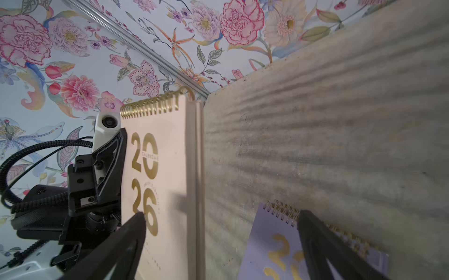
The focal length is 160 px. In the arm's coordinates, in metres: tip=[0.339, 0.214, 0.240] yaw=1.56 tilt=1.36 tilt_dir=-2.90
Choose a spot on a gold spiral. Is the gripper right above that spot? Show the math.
Gold spiral: at (156, 105)
Going straight down, the gripper lands at: (352, 265)
Offset right in the picture ≈ -0.007 m
Offset up in the picture ≈ 0.066 m
Picture right, in the arm's axes = (cos(yaw), sin(yaw)) = (cos(1.56), sin(1.56)) = (0.011, 1.000)
Picture up, in the arm's axes = (-sin(yaw), cos(yaw)) = (-1.000, 0.011)
Move = offset right × picture right + offset up × picture up = -0.007 × (0.011, 1.000) + 0.066 × (-1.000, 0.011) = (-0.066, -0.006) m
New position = tip + move = (0.339, 0.214) + (-0.066, -0.006) = (0.273, 0.208) m
Length of the move = √((-0.066)² + (-0.006)²) = 0.066 m
Lined up (within 0.02 m)? 0.066 ≥ 0.02, so no
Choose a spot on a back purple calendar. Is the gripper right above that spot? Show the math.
Back purple calendar: at (273, 258)
Going straight down, the gripper lands at: (352, 265)
Offset right in the picture ≈ -0.078 m
Offset up in the picture ≈ 0.009 m
Picture right, in the arm's axes = (cos(yaw), sin(yaw)) = (cos(1.56), sin(1.56)) = (0.011, 1.000)
Picture up, in the arm's axes = (-sin(yaw), cos(yaw)) = (-1.000, 0.011)
Move = offset right × picture right + offset up × picture up = -0.078 × (0.011, 1.000) + 0.009 × (-1.000, 0.011) = (-0.010, -0.078) m
New position = tip + move = (0.339, 0.214) + (-0.010, -0.078) = (0.329, 0.136) m
Length of the move = √((-0.010)² + (-0.078)²) = 0.079 m
Lined up (within 0.02 m)? 0.079 ≥ 0.02, so no
